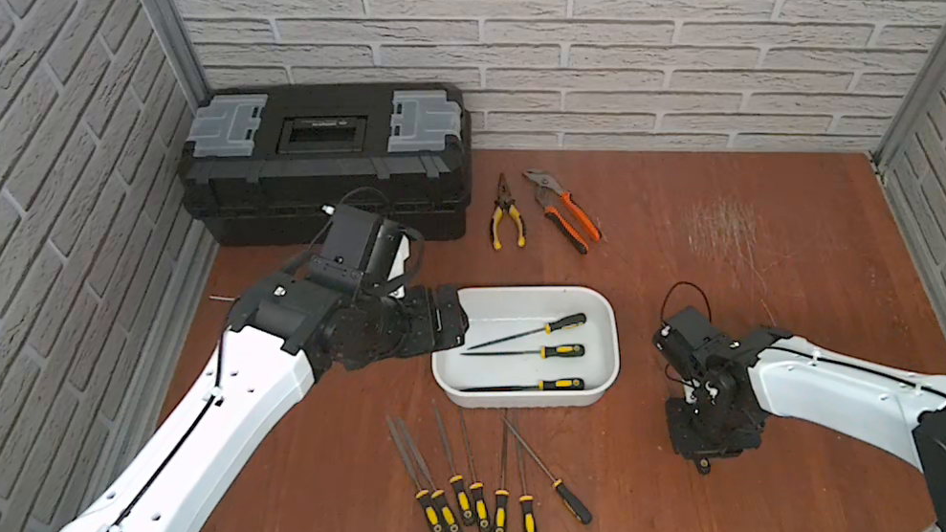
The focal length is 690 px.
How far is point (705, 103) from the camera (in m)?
1.20
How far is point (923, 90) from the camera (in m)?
1.13
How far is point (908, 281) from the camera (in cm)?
107.1
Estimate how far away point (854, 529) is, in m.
0.84
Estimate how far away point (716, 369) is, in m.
0.68
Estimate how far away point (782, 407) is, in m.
0.63
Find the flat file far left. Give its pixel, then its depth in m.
(427, 500), 0.849 m
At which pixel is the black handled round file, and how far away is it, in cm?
(580, 510), 84.0 cm
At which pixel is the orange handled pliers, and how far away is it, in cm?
(551, 197), 116.0 cm
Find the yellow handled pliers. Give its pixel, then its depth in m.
(503, 203), 1.144 m
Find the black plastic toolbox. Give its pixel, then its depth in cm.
(402, 151), 100.1 cm
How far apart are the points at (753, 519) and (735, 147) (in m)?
0.66
